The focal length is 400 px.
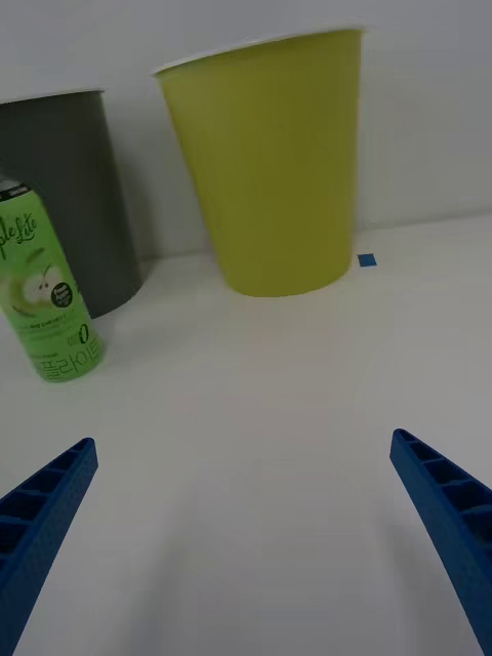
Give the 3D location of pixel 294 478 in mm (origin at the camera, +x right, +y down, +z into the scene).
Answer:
(29, 88, 236)

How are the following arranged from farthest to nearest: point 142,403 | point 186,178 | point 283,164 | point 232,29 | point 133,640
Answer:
point 186,178
point 232,29
point 283,164
point 142,403
point 133,640

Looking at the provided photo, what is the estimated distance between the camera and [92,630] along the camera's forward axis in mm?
183

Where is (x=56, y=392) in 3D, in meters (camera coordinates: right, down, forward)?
(-0.167, 0.056, 0.355)

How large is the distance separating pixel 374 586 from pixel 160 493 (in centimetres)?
12.8

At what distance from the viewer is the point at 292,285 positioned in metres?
0.432

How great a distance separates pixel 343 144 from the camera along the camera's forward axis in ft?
1.251

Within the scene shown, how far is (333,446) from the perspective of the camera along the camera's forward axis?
0.823ft

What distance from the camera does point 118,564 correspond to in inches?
8.20

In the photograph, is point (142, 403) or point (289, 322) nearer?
point (142, 403)

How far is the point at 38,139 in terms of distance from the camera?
36.7 cm

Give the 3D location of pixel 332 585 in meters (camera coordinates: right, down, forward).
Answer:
(0.040, 0.118, 0.182)

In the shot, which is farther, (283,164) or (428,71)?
(428,71)

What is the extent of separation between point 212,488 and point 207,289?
0.955ft

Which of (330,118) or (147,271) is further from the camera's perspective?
(147,271)

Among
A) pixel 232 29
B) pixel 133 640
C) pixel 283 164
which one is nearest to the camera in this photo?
pixel 133 640

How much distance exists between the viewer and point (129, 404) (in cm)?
32.3

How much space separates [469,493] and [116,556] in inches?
7.12

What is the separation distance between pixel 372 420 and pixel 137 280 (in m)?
0.365

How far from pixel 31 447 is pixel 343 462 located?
22.7cm

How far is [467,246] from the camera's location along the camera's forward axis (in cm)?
47.0

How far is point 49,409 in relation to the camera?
0.335 m

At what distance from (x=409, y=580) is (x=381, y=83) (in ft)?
1.670
